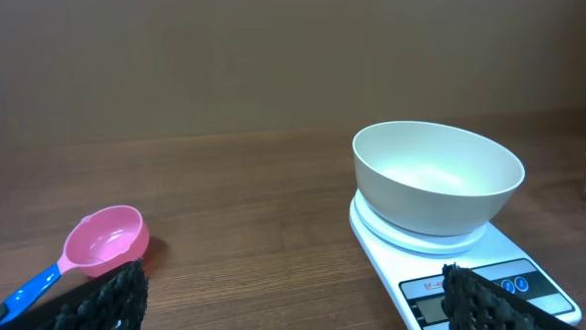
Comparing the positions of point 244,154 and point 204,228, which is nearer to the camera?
point 204,228

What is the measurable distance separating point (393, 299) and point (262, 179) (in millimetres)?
259

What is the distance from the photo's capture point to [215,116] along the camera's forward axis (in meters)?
0.60

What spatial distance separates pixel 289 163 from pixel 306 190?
8.3 centimetres

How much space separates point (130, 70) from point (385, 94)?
47.5 centimetres

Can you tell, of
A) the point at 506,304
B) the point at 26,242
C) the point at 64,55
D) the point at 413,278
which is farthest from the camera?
the point at 64,55

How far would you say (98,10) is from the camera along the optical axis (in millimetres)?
488

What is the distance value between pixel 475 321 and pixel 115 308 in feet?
0.30

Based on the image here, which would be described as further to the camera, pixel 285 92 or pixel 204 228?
pixel 285 92

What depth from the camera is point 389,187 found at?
28.6 cm

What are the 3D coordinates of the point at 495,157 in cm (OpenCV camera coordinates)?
(22.3, -0.8, 34.3)

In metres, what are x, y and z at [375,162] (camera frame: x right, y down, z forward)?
(0.102, -0.003, 0.392)

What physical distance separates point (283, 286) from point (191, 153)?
0.32m

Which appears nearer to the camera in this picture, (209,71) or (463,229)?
(463,229)

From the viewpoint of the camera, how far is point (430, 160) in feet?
1.31

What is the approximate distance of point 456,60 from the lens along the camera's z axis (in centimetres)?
64.4

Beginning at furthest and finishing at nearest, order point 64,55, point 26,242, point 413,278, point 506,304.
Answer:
point 64,55, point 26,242, point 413,278, point 506,304

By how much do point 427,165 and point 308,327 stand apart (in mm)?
249

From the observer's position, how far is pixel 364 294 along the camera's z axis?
0.30 metres

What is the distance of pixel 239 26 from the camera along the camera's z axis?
0.54 m

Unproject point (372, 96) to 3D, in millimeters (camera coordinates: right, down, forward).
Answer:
(163, -139, 648)

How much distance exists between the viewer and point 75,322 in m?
0.07

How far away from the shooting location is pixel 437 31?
0.61 meters
